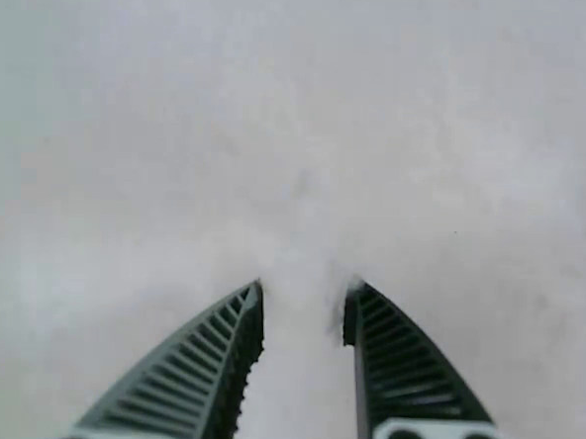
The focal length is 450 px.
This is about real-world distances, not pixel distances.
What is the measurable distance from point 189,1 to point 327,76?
1.93 inches

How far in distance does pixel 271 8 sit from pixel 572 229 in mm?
125

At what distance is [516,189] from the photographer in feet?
0.499

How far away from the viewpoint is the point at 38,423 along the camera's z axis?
0.517 ft

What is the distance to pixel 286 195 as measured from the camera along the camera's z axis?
150 mm

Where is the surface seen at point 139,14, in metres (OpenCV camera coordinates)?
(-0.048, -0.065, 0.141)

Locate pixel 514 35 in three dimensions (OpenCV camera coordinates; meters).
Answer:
(0.071, -0.059, 0.144)

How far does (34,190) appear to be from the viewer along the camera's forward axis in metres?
0.147

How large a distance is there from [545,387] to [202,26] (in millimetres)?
172

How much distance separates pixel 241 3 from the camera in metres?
0.141

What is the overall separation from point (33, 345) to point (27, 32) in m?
0.104

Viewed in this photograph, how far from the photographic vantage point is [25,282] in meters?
0.151

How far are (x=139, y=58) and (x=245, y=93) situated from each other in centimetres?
3.5

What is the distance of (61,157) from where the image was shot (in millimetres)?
146

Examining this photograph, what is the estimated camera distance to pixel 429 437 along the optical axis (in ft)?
0.260

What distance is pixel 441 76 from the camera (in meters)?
0.145

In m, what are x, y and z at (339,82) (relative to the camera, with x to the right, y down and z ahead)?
(0.015, -0.044, 0.145)

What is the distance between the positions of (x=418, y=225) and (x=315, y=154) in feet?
0.141
